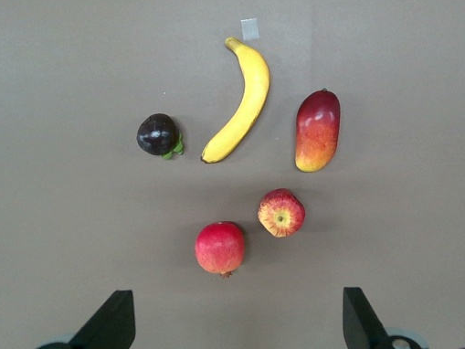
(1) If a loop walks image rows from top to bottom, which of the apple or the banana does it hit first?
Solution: the banana
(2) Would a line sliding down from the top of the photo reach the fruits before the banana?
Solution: no
